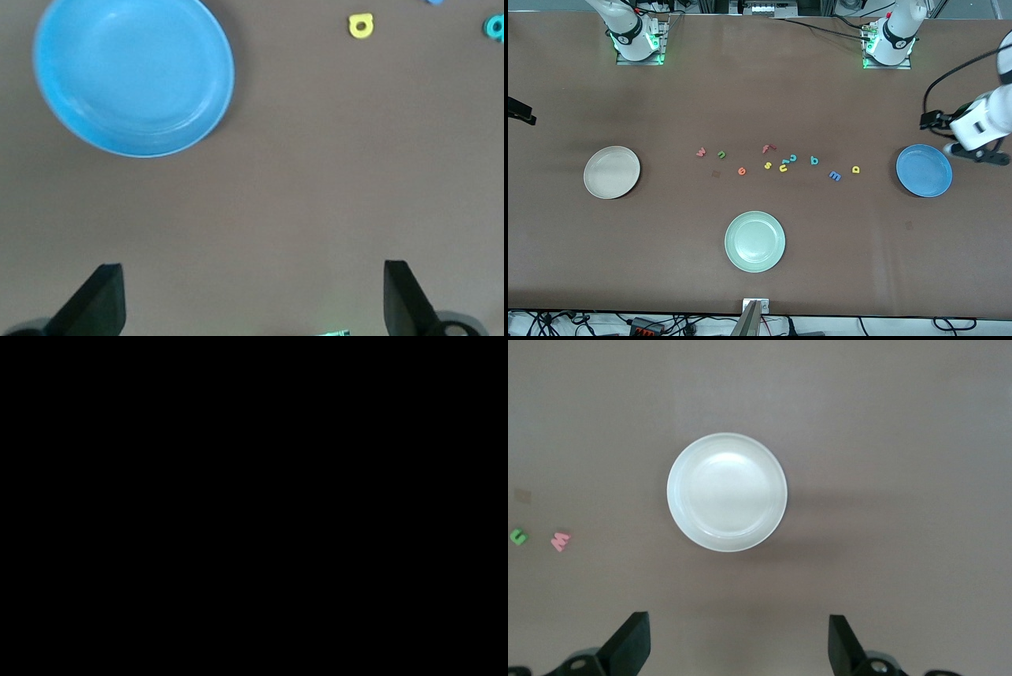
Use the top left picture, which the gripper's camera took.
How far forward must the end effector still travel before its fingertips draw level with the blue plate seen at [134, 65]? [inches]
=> 12.2
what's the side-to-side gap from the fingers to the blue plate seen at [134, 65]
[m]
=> 0.149 left
